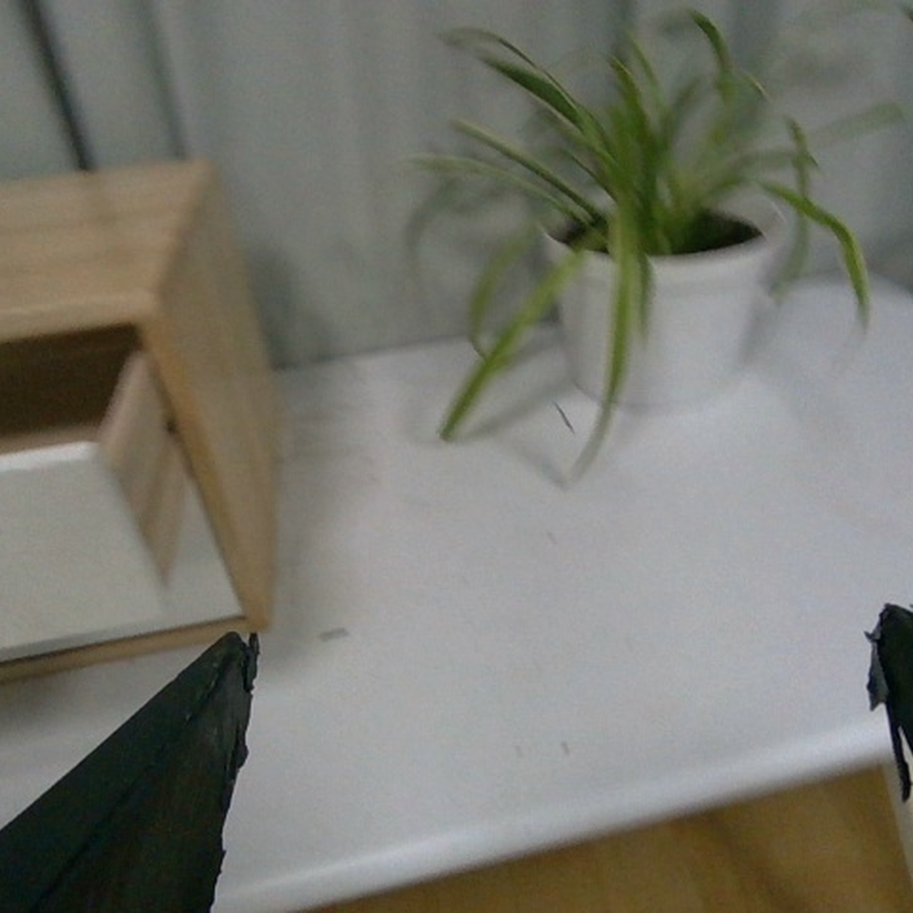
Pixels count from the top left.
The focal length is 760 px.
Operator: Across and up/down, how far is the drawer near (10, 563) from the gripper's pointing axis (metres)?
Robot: Left 0.168 m / down 0.092 m
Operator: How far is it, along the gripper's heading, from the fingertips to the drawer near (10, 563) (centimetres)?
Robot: About 13.4 cm
